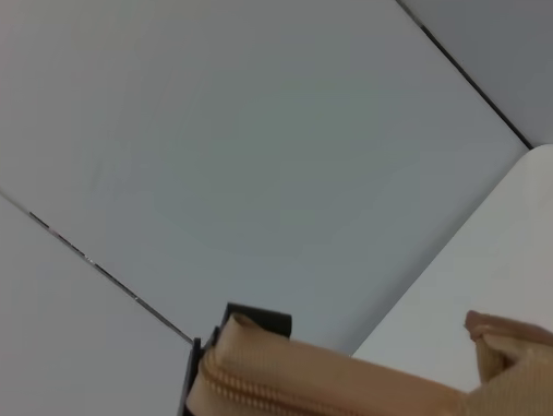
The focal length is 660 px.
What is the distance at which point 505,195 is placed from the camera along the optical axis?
688 millimetres

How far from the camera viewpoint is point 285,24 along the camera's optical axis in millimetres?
650

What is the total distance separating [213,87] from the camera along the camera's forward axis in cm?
64.6

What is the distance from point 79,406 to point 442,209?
42.7 cm

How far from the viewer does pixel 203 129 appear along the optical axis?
650mm

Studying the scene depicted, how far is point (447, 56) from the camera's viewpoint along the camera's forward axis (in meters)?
0.687

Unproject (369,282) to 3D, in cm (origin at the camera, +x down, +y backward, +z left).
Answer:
(8.0, -71.3, -10.0)

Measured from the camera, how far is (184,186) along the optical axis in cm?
65.6

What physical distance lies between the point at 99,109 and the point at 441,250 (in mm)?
379

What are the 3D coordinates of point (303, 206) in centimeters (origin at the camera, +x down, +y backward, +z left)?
(-0.1, -68.5, -2.8)

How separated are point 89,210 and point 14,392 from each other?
0.629ft

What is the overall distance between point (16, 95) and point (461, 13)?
1.367 feet

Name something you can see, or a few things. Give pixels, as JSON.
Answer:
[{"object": "zipper", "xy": [302, 411]}]

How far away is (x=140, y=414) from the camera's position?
685 millimetres

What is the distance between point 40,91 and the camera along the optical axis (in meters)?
0.614
